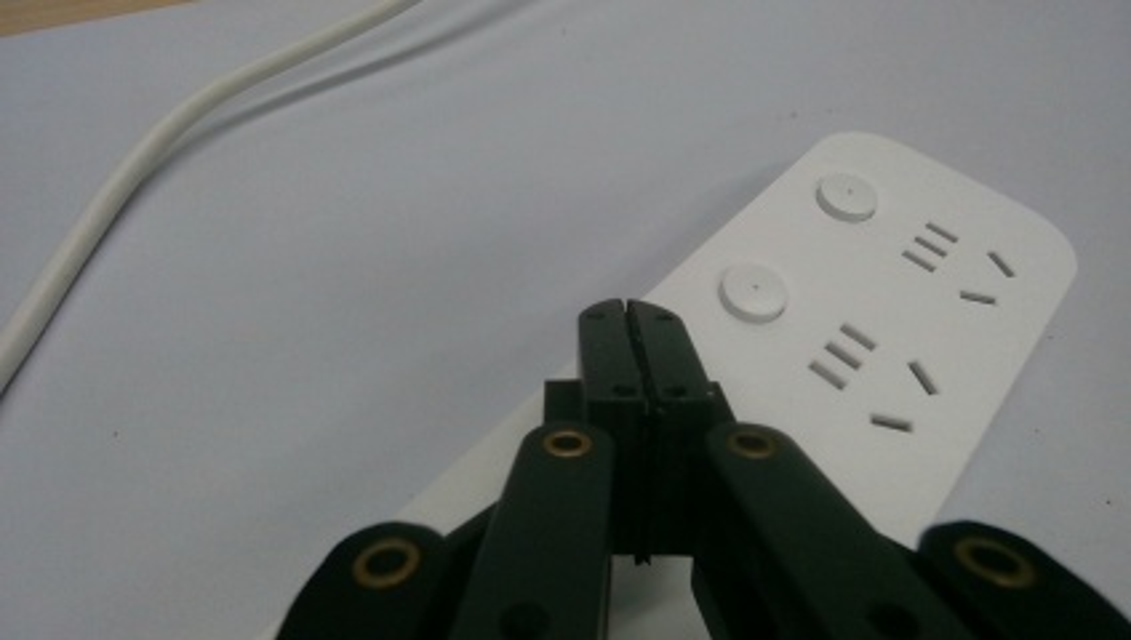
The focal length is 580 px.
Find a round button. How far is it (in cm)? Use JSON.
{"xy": [756, 289], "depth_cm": 12.5}
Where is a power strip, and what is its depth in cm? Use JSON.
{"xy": [921, 321], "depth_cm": 12.4}
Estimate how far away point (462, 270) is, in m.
0.167
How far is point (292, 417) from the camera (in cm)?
14.0
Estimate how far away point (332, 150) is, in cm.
19.5
